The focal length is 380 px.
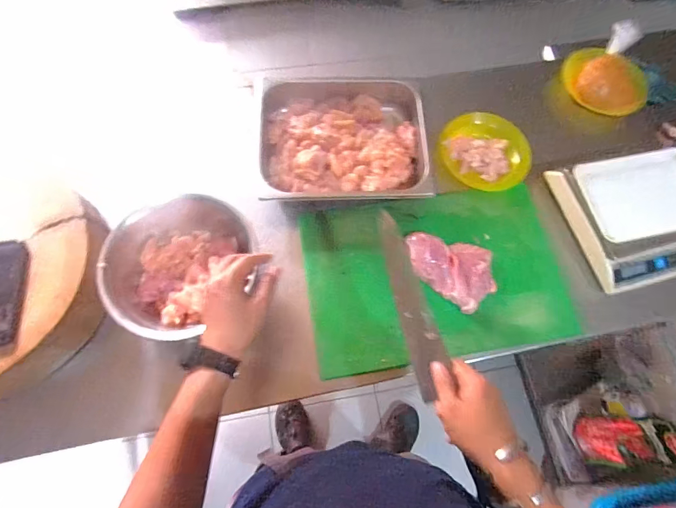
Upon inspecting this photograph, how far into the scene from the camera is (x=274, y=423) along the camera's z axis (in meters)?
1.36

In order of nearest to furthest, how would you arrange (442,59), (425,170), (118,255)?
(118,255), (425,170), (442,59)

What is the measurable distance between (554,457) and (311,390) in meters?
1.04

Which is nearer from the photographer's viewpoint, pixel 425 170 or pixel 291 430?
pixel 425 170

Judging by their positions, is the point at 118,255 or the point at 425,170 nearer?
the point at 118,255

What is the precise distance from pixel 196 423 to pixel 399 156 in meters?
0.55

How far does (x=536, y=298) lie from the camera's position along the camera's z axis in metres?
0.68

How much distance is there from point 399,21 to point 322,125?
5.170 feet

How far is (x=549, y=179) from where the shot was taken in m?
0.74

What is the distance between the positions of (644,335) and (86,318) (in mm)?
1491

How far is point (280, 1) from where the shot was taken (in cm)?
185.1

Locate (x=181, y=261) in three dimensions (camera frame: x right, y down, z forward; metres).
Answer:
(-0.269, 0.014, 0.660)

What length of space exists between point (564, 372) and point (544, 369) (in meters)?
0.06

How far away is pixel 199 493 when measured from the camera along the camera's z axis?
0.41m

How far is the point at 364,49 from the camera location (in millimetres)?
2101

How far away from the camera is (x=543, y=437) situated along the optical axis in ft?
4.30

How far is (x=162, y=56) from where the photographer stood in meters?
1.74

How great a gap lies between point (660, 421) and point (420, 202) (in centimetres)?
104.1

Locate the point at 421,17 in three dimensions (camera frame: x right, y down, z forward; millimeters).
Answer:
(421, -1191, 1928)

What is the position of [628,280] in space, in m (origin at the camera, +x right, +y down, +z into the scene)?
(0.498, 0.046, 0.657)

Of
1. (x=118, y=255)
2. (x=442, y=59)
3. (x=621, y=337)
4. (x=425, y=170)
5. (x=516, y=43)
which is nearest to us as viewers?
(x=118, y=255)

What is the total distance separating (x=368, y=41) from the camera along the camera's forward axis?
2.04 m

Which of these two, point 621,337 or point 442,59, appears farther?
point 442,59
